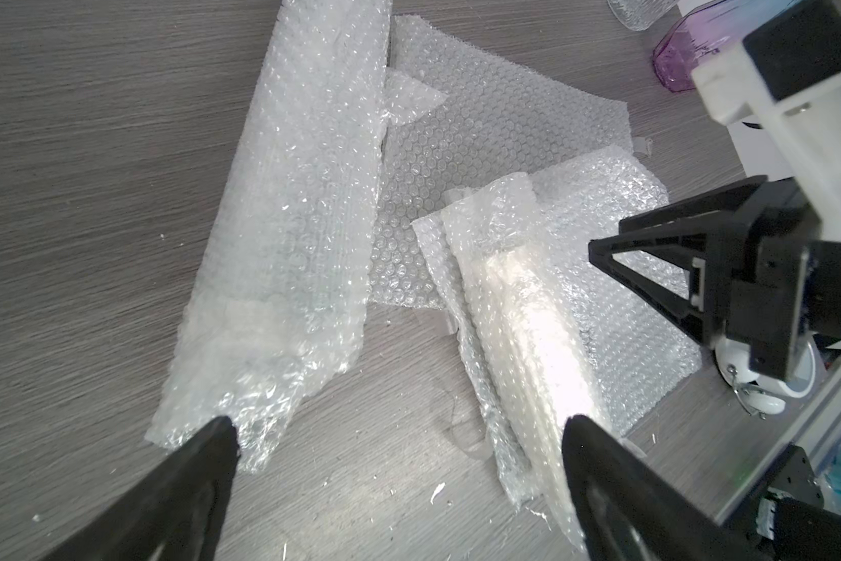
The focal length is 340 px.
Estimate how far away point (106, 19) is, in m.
0.236
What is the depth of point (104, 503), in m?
0.193
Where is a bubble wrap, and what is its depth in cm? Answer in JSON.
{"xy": [274, 312], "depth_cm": 15.7}
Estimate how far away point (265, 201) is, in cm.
17.1
